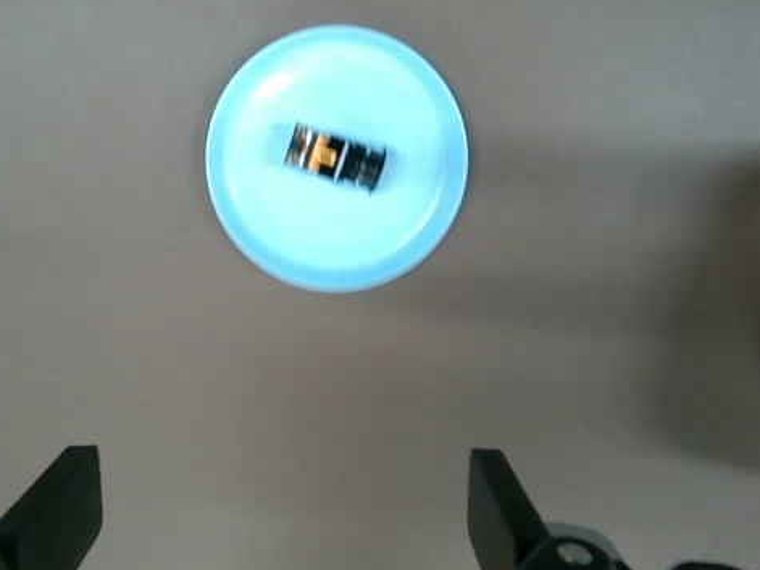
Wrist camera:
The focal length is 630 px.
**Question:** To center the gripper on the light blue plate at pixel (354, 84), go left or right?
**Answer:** Right

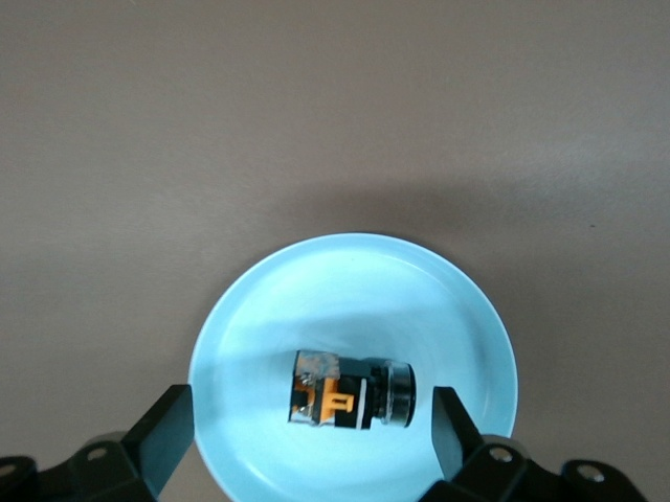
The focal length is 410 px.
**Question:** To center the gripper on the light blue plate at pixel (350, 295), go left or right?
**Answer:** Right

